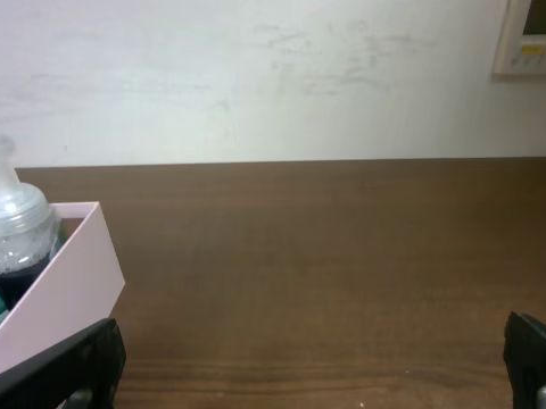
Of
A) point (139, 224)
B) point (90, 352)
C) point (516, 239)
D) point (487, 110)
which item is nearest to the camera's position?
point (90, 352)

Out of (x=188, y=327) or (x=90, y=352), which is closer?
(x=90, y=352)

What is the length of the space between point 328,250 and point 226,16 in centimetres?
36.2

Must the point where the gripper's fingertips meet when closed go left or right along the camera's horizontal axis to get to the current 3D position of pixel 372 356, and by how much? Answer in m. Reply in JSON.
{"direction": "right", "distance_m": 0.072}

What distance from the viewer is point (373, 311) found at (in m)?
0.33

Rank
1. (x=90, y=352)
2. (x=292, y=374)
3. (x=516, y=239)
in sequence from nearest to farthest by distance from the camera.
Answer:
1. (x=90, y=352)
2. (x=292, y=374)
3. (x=516, y=239)

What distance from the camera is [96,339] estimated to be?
0.284ft

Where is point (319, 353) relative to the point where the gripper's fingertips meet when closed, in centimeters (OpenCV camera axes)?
(3.0, 8.4, 19.6)

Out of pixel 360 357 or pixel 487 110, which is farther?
pixel 487 110

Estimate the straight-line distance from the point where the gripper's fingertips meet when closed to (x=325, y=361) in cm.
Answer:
21.2

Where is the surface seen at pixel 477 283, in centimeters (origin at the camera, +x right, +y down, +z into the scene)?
(20.1, 7.8, 34.8)

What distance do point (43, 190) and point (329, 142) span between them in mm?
442

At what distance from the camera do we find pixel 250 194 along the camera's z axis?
52.9cm

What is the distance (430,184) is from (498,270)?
200 millimetres

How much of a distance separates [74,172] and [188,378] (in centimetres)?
46.5

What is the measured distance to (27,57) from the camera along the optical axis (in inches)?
22.10

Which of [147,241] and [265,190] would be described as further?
[265,190]

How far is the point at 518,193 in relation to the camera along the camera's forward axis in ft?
1.64

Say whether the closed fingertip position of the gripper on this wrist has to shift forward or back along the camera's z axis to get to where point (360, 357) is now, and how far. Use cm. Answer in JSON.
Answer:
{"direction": "forward", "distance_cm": 19.0}

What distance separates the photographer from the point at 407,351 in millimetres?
287

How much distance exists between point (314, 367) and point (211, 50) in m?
0.46

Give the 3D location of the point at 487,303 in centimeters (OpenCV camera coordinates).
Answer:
(19.8, 9.2, 32.5)

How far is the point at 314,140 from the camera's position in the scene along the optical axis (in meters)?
0.61

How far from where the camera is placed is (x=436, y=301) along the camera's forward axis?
0.33m

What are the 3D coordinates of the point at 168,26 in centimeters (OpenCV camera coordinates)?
(-14.8, -25.4, 53.6)

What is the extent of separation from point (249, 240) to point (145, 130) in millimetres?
300

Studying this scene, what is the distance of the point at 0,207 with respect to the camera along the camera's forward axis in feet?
0.85
